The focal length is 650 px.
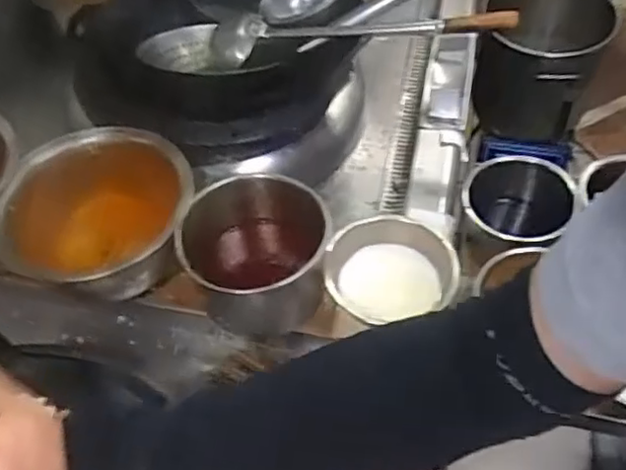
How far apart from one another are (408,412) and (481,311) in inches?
3.16

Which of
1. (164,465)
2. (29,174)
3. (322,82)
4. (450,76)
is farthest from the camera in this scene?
(450,76)

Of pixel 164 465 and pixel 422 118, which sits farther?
pixel 422 118

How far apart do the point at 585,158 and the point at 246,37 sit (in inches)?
50.87

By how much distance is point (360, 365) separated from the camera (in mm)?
434

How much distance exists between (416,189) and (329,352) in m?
0.750

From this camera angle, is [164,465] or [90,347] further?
[90,347]

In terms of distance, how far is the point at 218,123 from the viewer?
3.282ft

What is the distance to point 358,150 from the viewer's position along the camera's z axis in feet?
3.753

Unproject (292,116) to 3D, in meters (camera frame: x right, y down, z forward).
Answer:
(-0.033, -0.188, 1.030)

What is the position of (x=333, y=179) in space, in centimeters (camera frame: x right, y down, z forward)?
(3.5, -9.5, 111.3)

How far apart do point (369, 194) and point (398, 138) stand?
0.389 feet

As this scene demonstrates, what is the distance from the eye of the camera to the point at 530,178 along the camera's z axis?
0.968 metres

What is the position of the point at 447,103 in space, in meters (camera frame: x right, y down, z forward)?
(0.227, -0.223, 1.105)

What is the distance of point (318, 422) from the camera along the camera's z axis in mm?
417

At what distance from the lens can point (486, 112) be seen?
1.585m

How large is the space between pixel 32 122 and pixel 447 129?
0.990 m

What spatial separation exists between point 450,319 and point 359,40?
677 millimetres

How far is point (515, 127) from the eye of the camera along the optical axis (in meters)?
1.668

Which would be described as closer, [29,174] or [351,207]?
[29,174]

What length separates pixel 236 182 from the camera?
2.966ft

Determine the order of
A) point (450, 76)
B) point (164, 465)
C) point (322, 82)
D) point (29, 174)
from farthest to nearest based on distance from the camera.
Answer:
point (450, 76)
point (322, 82)
point (29, 174)
point (164, 465)

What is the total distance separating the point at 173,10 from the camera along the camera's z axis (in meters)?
1.160
